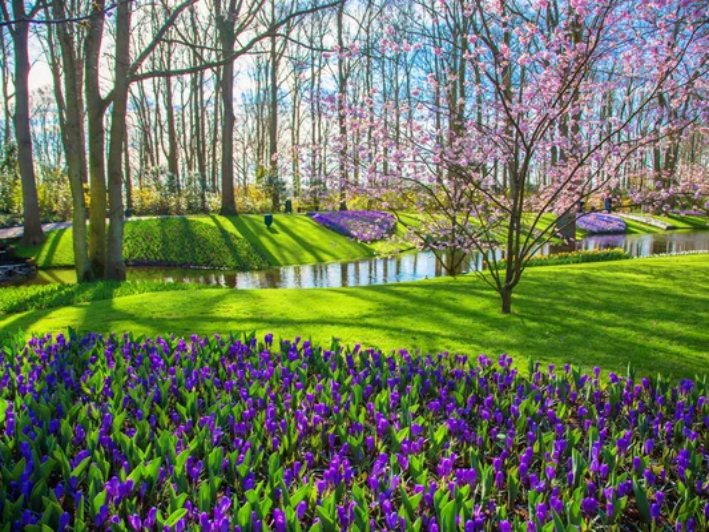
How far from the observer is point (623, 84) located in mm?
8809

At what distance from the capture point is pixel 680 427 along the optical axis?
3.33 m

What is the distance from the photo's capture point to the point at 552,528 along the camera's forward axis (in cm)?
215

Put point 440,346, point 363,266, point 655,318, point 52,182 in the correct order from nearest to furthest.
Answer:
point 440,346 < point 655,318 < point 363,266 < point 52,182

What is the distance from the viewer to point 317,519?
2132 mm

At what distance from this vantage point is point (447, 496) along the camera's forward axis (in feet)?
7.64

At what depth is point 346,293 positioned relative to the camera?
9853mm

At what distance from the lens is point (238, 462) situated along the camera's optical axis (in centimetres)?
288

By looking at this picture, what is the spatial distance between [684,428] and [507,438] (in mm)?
1022

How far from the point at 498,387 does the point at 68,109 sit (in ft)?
41.6

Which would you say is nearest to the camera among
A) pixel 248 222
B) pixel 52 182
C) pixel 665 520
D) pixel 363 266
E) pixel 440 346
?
pixel 665 520

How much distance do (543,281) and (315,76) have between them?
26.2 metres

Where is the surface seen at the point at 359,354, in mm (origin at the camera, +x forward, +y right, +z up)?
(4801, 47, -777)

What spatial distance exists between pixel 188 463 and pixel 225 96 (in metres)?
23.4

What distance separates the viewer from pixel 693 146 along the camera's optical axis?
49.9 meters

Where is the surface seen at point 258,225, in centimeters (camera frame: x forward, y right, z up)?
(2357, -412, 175)

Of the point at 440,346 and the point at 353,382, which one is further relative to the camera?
the point at 440,346

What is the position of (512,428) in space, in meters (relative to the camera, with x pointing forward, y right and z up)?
(3.35, 0.97, -1.00)

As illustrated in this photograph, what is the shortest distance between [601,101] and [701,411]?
8.29 metres

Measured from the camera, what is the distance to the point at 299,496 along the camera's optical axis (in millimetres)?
2406

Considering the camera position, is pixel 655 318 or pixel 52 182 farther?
pixel 52 182

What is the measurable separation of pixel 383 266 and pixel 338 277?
264cm

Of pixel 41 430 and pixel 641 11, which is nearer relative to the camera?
pixel 41 430
